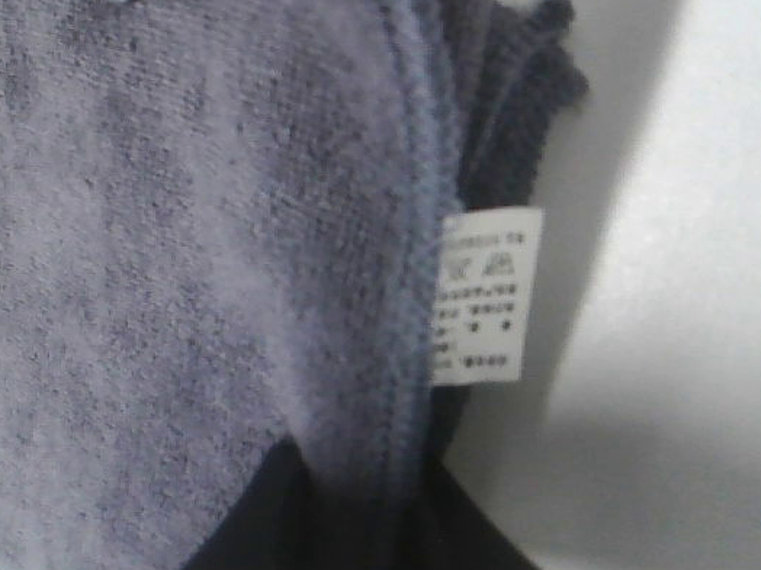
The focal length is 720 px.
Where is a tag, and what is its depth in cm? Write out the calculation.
Position in the image: (488, 245)
Edge pixels: (474, 382), (495, 209)
Size in the image = √((495 − 474)² + (382 − 209)²) = 174 px
Real size ≈ 2.3 cm
Distance from the camera = focal length × real size ÷ size in the image = 720 × 2.3 ÷ 174 = 9.5 cm
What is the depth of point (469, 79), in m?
0.090
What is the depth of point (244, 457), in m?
0.124
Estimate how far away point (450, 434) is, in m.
0.110
